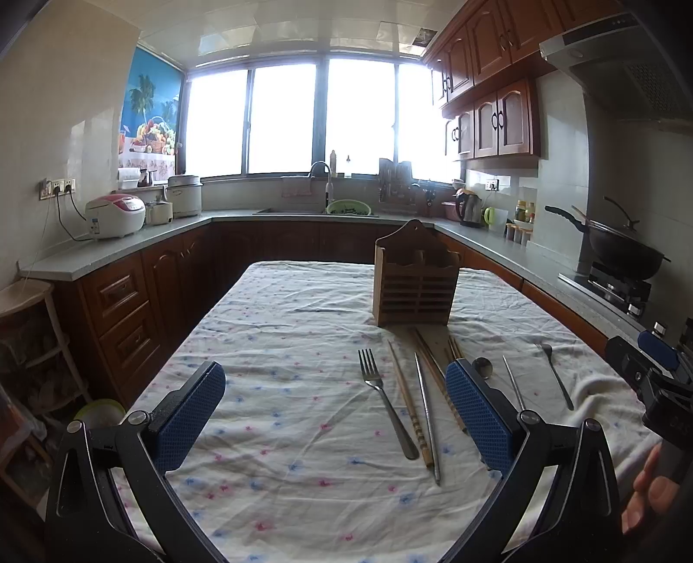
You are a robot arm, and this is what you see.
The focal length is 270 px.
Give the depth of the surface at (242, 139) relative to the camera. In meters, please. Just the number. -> 2.01
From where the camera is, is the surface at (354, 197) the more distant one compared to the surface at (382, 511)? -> yes
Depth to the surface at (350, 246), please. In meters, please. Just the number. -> 1.59
